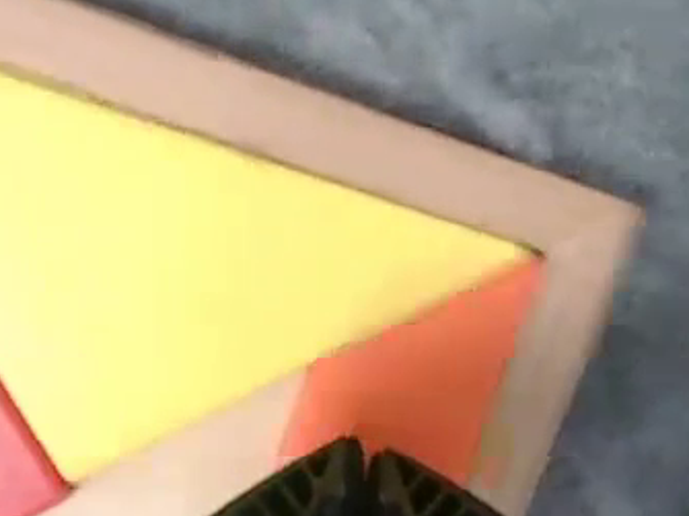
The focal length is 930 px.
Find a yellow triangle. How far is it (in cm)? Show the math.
Position in the image: (138, 272)
Opposite edges: (42, 440), (150, 123)
Span in pixels = sqrt((150 - 42)^2 + (440 - 123)^2) = 335 px
Real span ≈ 4.8 cm
Depth = focal length * real span / span in pixels = 930 * 4.8 / 335 = 13.3 cm
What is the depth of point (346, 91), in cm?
13.3
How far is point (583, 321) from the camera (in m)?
0.134
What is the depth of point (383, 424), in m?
0.137
